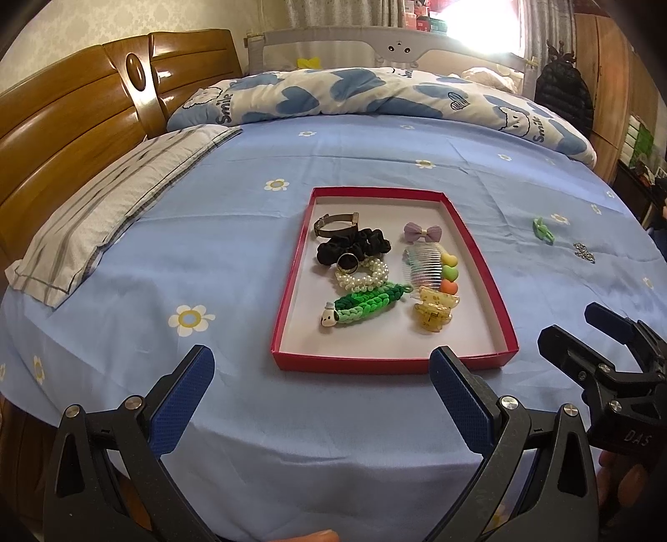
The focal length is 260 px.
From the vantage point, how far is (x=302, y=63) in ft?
4.048

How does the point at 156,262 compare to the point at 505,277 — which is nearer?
the point at 505,277

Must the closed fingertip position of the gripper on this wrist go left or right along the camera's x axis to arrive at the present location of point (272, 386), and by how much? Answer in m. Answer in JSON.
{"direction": "left", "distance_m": 0.040}

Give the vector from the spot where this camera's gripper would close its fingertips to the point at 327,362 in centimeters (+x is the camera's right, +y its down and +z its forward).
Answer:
(0.4, 3.1, 5.6)

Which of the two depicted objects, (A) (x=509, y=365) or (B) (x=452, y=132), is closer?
(A) (x=509, y=365)

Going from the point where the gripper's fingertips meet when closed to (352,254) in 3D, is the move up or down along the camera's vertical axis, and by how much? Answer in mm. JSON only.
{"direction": "up", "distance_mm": 56}

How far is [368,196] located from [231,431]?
0.364m

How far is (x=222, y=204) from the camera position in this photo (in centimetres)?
41.9

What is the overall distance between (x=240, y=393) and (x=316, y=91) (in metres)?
0.929

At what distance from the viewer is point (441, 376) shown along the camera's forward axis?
0.310 ft

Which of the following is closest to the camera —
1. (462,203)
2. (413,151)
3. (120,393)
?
(120,393)

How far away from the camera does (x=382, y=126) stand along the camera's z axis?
0.694 metres

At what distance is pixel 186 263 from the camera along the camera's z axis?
1.025 ft

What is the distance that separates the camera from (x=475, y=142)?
62.8cm

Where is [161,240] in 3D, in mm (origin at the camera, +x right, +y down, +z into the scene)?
(-262, -57, 360)

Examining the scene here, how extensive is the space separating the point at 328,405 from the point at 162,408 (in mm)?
142

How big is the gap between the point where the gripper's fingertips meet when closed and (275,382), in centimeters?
9.2

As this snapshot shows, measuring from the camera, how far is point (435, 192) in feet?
1.211

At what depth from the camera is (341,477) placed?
0.446 feet

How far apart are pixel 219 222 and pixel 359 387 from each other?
0.318m

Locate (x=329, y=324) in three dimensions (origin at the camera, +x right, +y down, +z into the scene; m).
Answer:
(0.007, 0.044, 0.226)

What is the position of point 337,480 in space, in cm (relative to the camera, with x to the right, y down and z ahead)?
(1.1, 14.0, 13.5)

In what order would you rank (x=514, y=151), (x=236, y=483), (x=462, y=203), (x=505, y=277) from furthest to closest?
(x=514, y=151)
(x=462, y=203)
(x=505, y=277)
(x=236, y=483)

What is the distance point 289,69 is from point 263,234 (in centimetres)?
160.2

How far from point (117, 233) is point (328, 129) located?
61.9cm

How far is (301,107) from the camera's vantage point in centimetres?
77.3

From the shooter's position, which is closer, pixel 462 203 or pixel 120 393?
pixel 120 393
